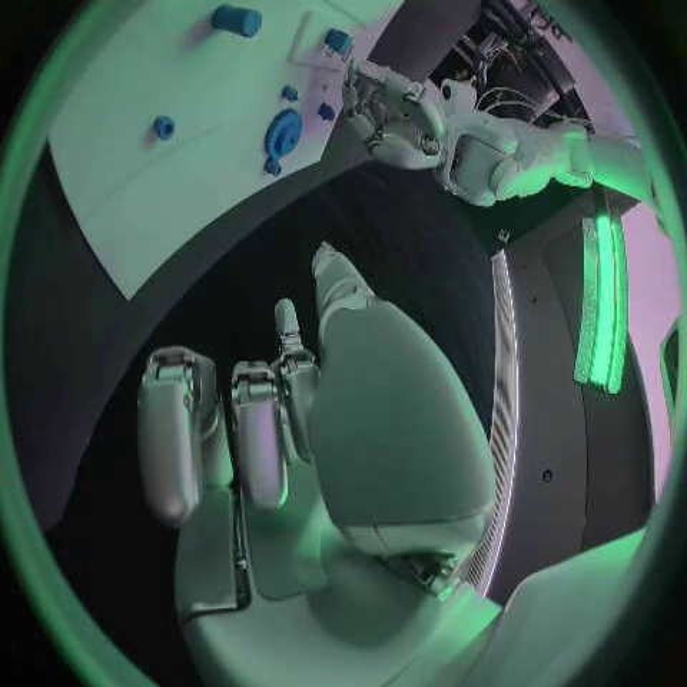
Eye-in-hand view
<question>What's the range from the camera to the point at (322, 128) (cm)?</question>
<answer>25.7 cm</answer>
<question>Tell me how far into the scene the point at (195, 269) sits, measured from the camera. (Unit: cm)</question>
<answer>24.6 cm</answer>
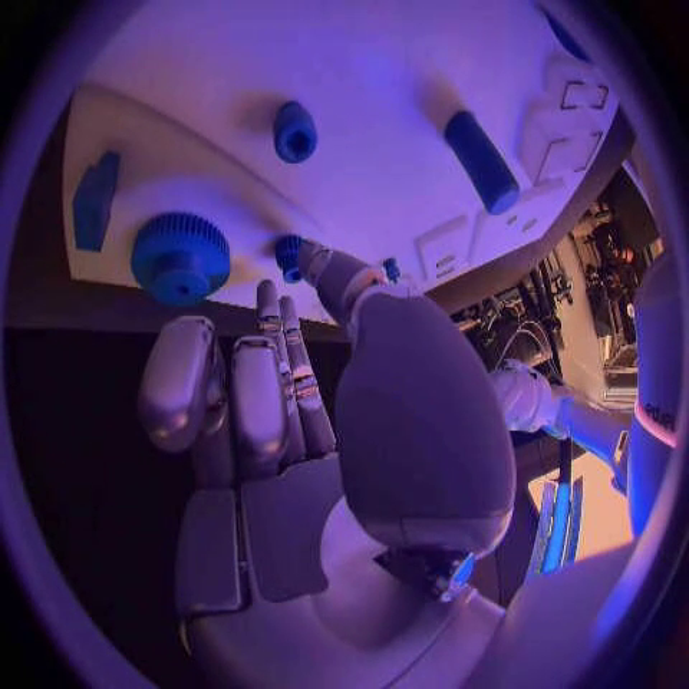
<question>What's the range from the camera to the small blue plastic peg at (293, 257) (cm)?</question>
<answer>11.2 cm</answer>
<question>Tell me how far into the scene the point at (207, 188) sits, measured from the camera. (Unit: cm)</question>
<answer>6.3 cm</answer>
